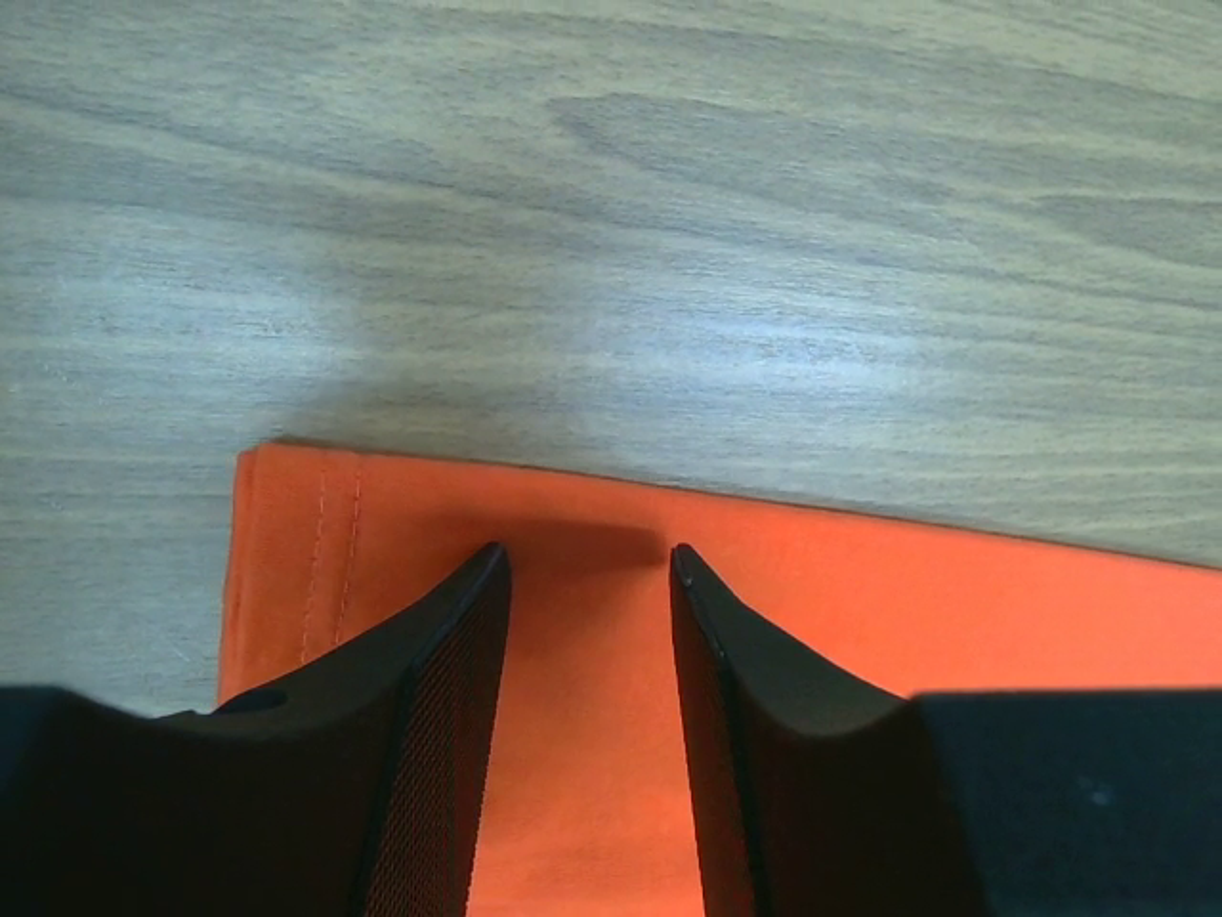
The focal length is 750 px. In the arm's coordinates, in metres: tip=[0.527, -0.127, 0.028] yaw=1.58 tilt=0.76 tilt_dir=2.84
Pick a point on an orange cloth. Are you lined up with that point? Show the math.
Orange cloth: at (346, 535)
Going straight down, the gripper lands at: (580, 542)
Offset right in the image ≈ -0.046 m
Offset up in the image ≈ 0.004 m
Image right, in the arm's axes = (cos(yaw), sin(yaw)) = (cos(1.58), sin(1.58)) = (-0.009, 1.000)
Image up, in the arm's axes = (-sin(yaw), cos(yaw)) = (-1.000, -0.009)
Move = offset right × image right + offset up × image up = -0.046 × (-0.009, 1.000) + 0.004 × (-1.000, -0.009) = (-0.004, -0.046) m
Target = tip + move = (0.527, -0.127) + (-0.004, -0.046) = (0.523, -0.173) m
Length of the move = √((-0.004)² + (-0.046)²) = 0.046 m
Lined up (within 0.02 m)? 0.046 ≥ 0.02, so no
